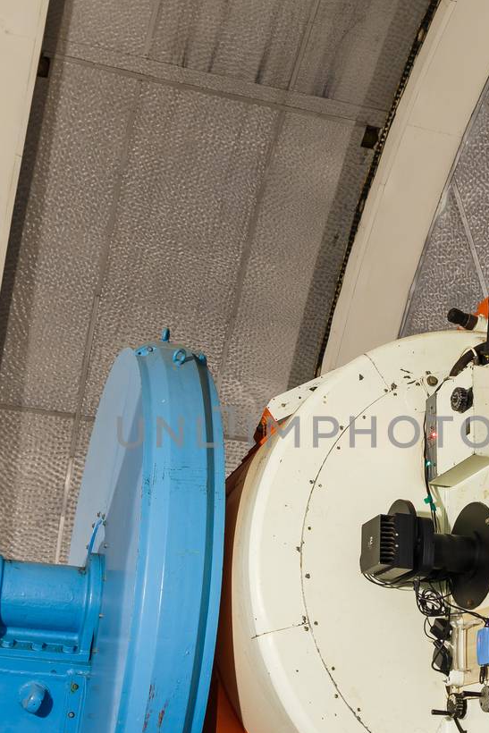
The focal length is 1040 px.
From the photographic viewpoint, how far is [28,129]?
443 cm

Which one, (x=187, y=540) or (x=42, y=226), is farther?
(x=42, y=226)

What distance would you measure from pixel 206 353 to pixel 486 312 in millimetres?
2972

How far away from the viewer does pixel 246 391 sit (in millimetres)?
4978

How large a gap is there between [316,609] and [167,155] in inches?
123

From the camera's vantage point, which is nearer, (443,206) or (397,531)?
(397,531)

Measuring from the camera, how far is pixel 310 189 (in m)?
4.76

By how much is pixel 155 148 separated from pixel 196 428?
109 inches

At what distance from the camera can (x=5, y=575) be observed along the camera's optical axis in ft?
6.99

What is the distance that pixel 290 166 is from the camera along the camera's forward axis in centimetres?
471

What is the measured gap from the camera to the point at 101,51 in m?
4.39

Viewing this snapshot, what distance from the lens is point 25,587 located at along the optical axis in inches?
84.7

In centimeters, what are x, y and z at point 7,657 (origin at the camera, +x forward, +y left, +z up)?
(213, 48, -59)

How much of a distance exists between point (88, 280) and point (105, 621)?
2782 mm

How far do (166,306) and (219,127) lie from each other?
827mm

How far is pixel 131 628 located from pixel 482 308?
93 cm

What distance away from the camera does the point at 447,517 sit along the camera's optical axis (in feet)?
6.21

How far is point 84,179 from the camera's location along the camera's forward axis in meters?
4.57

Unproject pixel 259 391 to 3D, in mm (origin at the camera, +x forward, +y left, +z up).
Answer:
(4997, -75, -120)

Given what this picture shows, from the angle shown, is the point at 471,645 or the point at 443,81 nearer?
the point at 471,645

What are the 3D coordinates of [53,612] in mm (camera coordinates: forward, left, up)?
(2162, 395, -511)
